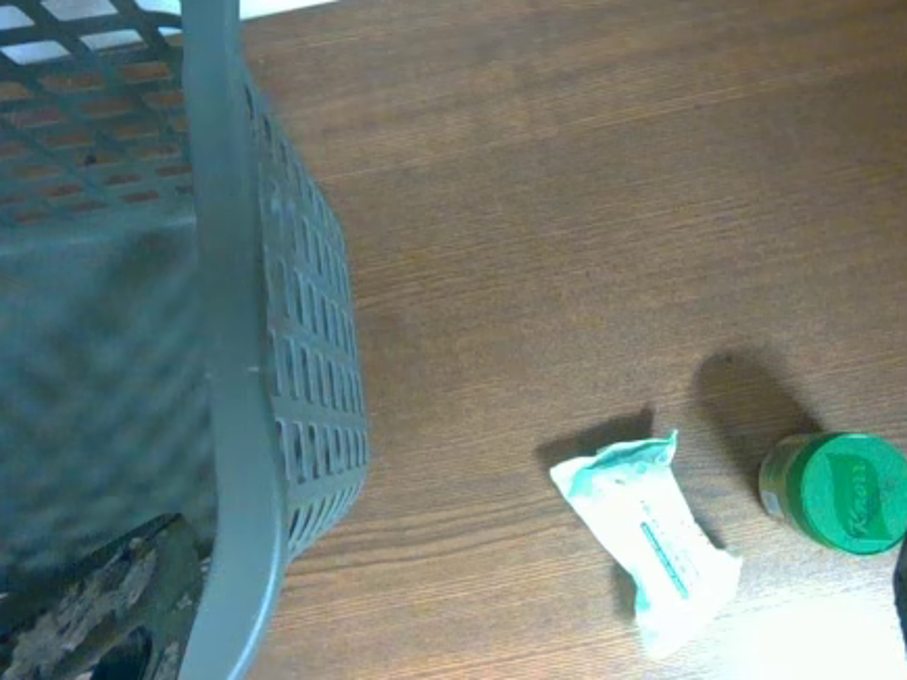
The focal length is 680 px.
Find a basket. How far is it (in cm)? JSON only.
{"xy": [126, 357], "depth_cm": 44.5}
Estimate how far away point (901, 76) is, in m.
0.51
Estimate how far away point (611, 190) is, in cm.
49.1
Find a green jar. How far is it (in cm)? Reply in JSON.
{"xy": [839, 489], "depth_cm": 36.8}
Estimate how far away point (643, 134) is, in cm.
49.9
